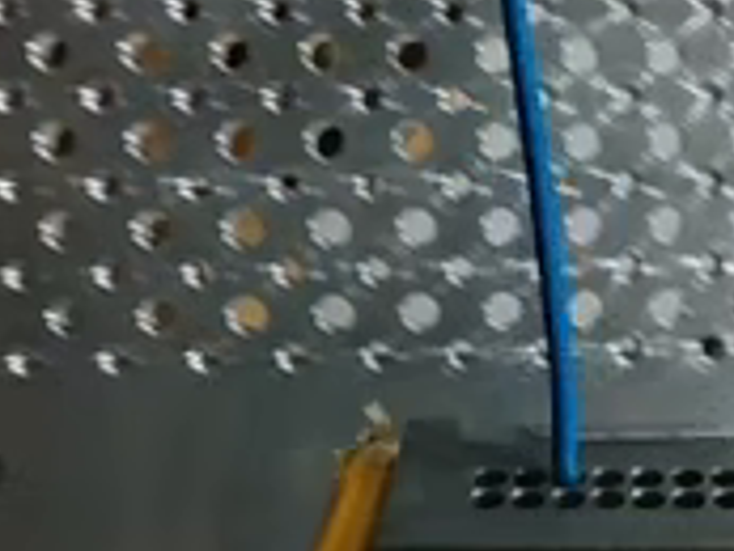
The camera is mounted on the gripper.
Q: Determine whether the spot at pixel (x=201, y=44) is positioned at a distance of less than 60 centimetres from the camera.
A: yes
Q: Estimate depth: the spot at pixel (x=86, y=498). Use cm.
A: 31.4 centimetres
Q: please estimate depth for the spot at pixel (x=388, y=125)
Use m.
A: 0.301 metres
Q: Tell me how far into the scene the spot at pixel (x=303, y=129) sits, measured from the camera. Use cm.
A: 30.3 centimetres
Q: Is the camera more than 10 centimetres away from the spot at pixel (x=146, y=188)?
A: yes
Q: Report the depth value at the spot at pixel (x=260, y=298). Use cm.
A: 30.7 centimetres
